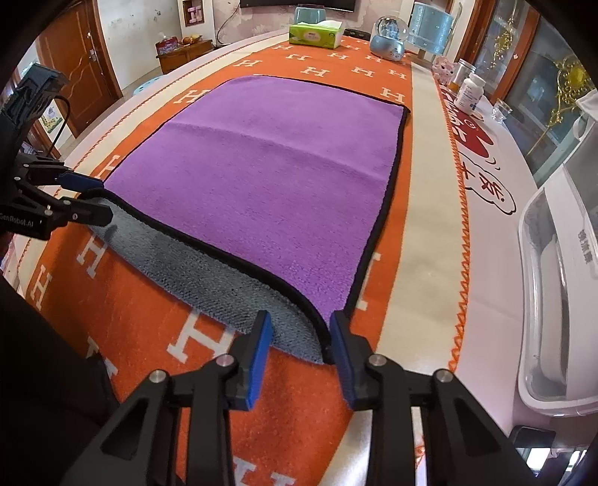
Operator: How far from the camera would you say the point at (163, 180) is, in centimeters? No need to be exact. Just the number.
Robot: 18
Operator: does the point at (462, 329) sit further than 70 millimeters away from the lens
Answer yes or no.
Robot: yes
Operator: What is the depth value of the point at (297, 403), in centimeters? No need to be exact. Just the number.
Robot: 12
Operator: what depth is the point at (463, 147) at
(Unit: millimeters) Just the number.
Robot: 259
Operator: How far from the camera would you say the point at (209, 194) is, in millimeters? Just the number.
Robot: 178
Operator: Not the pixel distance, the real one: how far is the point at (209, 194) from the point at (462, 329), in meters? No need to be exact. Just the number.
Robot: 0.24
